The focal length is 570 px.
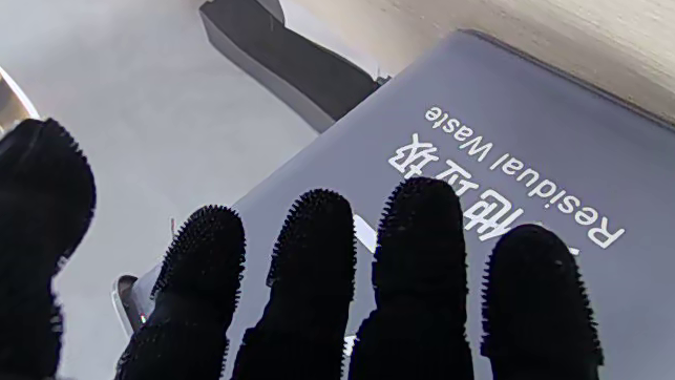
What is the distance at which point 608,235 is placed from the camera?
241 mm

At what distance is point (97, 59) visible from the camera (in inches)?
30.18

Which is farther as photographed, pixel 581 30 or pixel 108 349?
pixel 108 349

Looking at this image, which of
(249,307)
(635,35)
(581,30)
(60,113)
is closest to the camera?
(635,35)

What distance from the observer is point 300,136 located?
0.636 metres

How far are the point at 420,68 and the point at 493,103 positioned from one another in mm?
51

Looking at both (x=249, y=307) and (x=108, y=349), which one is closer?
(x=249, y=307)

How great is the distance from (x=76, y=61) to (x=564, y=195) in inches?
28.32

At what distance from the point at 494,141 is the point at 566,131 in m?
0.029

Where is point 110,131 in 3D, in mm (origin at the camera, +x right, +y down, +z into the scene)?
(-302, -77, 722)

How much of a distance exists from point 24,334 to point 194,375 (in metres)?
0.050

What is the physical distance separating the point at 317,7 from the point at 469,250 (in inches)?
13.44

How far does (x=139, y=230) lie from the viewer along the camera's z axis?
641 millimetres

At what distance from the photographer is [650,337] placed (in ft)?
0.730

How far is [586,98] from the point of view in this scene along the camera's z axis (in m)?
0.274

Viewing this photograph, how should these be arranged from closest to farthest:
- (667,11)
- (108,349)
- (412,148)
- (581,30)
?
(667,11)
(581,30)
(412,148)
(108,349)

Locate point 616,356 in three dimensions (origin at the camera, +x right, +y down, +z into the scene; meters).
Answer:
(0.095, 0.058, 0.223)

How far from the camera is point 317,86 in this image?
26.34 inches

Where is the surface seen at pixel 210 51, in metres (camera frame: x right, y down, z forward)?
(-0.171, -0.185, 0.746)

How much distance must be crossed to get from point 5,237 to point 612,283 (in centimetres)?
21.9

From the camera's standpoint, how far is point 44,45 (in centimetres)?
77.6

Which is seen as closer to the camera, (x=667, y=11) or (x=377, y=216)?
(x=667, y=11)

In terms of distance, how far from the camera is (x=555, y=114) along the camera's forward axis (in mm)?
275
